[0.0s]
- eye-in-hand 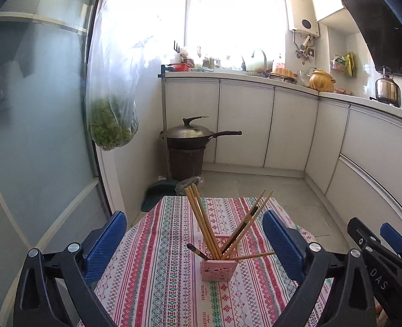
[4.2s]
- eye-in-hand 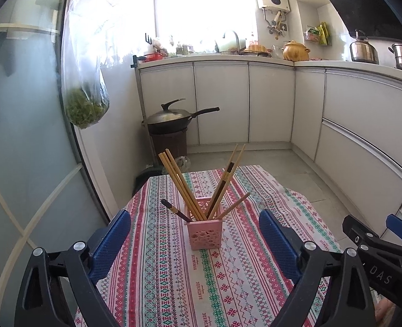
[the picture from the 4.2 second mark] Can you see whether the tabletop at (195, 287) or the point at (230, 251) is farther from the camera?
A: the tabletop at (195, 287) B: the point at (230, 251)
B
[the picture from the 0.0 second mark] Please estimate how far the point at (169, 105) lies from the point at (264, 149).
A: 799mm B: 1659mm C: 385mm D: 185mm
A
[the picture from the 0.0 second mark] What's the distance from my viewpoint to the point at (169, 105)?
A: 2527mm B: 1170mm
B
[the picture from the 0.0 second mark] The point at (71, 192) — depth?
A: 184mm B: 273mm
B
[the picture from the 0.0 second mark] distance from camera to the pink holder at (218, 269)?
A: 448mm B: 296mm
B
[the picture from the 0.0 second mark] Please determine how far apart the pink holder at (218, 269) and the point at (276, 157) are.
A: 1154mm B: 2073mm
A
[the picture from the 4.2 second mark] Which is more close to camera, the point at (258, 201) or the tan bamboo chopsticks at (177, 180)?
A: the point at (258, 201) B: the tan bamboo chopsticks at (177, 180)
B
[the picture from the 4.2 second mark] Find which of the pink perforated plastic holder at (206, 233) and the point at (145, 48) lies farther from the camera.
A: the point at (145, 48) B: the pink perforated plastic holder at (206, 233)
A
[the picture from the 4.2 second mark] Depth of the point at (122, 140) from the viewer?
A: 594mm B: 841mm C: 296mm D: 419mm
B
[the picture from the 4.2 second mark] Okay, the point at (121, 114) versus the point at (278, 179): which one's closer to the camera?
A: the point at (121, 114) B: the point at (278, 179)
A
